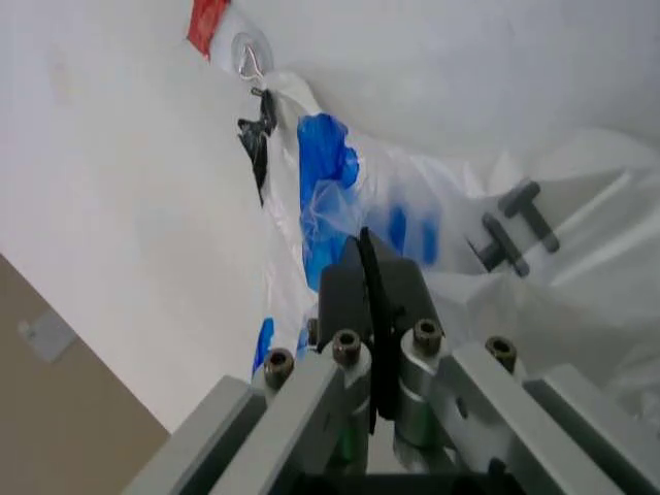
Check whether the distance from the camera to the hook at pixel (248, 62) is below 4 inches.

No.

please estimate depth for the spot at (28, 470)

64.0 inches.

Tell me if the spot at (234, 354) is farther away than the spot at (147, 359).

No.

What's the camera's distance to the spot at (111, 286)?

23.1 inches.

Looking at this photo, what's the depth of the spot at (99, 88)?

14.7 inches.

Who is nearer to the camera, the spot at (246, 352) or the spot at (100, 317)?

The spot at (246, 352).

